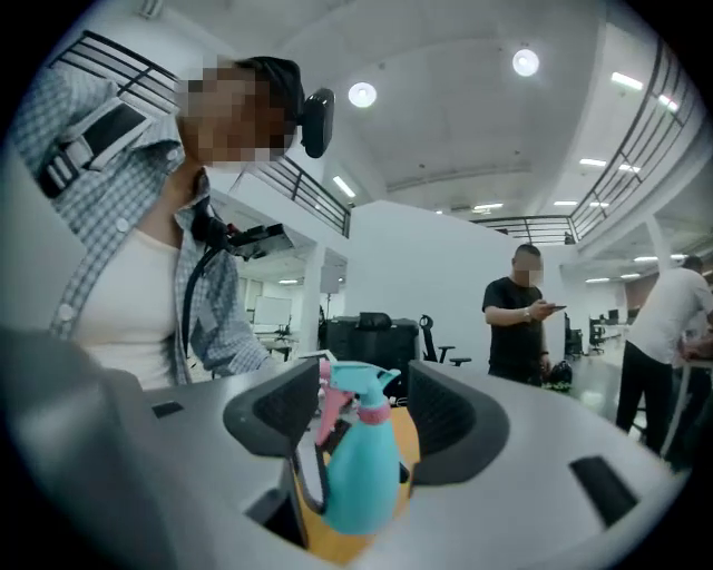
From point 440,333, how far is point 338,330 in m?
1.62

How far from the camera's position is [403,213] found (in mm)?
3069

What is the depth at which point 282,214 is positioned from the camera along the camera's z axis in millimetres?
2284

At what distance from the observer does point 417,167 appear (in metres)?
4.03

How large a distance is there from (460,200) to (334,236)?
14.704ft

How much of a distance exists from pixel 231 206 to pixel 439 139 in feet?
14.78

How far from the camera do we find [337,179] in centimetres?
419.7

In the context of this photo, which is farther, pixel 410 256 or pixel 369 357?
pixel 410 256

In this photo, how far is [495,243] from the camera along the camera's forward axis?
7.367 feet

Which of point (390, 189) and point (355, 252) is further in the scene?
point (390, 189)

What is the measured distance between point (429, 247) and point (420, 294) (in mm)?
823

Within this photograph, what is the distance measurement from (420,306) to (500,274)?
1.39 meters

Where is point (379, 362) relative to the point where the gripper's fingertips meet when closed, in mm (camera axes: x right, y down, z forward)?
(207, 808, 1546)

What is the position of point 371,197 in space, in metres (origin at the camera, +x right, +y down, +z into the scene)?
(0.333, -2.457, 4.657)

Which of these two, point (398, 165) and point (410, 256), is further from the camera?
point (398, 165)

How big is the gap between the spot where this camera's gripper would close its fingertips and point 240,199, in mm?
2489

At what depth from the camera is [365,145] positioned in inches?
141.21

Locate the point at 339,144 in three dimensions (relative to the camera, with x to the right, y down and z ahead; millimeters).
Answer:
(-490, -3183, 3262)

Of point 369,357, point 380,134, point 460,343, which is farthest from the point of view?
point 380,134

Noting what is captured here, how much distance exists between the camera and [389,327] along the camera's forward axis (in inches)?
65.44

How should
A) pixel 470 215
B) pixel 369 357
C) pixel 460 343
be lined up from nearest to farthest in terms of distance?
pixel 369 357, pixel 460 343, pixel 470 215

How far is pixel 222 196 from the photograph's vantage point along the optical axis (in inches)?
64.22

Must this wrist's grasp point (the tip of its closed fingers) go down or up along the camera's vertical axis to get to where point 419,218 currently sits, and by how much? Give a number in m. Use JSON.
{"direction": "up", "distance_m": 1.198}

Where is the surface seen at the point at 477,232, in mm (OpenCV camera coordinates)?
(1940, -805, 2398)

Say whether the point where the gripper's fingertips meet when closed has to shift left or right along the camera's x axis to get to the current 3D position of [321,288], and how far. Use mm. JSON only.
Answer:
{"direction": "left", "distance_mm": 585}

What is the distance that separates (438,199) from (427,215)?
2981 millimetres

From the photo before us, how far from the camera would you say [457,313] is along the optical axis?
2.37 m
